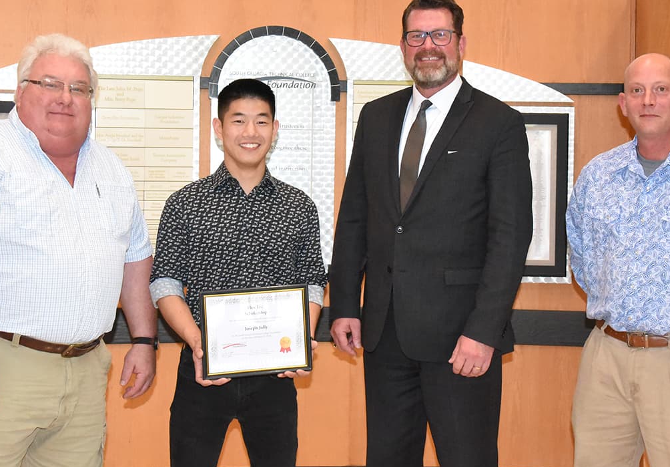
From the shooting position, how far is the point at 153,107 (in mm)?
3717

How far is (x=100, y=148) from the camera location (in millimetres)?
2516

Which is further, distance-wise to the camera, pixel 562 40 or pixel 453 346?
pixel 562 40

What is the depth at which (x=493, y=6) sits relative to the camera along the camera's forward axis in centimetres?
381

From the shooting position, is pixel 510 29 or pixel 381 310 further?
pixel 510 29

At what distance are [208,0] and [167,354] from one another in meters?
1.86

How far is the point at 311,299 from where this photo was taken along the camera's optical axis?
2622 millimetres

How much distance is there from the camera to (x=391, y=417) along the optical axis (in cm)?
245

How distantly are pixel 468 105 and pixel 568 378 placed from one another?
6.73 ft

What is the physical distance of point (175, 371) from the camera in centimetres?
377

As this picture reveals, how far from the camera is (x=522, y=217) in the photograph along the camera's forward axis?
2.34m

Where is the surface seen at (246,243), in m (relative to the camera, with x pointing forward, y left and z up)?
(2.49, 0.31, -0.04)

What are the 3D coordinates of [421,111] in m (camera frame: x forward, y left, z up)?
(2.49, -0.30, 0.42)

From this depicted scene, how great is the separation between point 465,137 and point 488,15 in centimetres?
169

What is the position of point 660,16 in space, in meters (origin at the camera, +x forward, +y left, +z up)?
(3.53, -1.60, 1.06)

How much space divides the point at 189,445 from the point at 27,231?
35.1 inches

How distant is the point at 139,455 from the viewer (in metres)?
3.77

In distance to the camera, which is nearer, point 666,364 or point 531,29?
point 666,364

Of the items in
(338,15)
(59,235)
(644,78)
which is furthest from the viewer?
(338,15)

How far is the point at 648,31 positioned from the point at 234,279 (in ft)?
8.33

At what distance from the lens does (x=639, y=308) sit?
8.47ft

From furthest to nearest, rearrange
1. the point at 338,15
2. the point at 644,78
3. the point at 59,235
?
the point at 338,15, the point at 644,78, the point at 59,235

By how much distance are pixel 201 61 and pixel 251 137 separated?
140 cm
